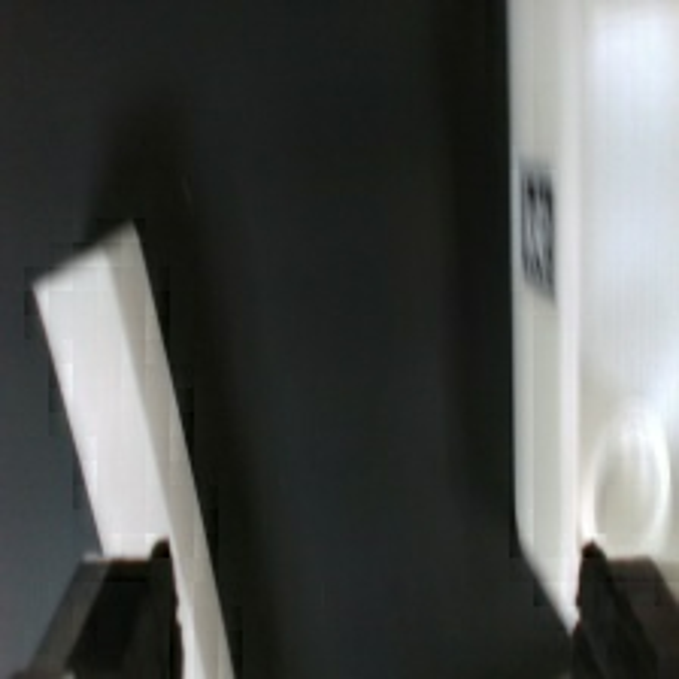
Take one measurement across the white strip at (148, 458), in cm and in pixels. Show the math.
Actual size ≈ 3.6 cm
Edge pixels: (87, 474), (187, 449)
Apparent size = sqrt((187 - 87)^2 + (474 - 449)^2) = 103 px
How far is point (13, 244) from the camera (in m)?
0.163
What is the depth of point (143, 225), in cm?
16.7
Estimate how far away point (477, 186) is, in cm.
17.9
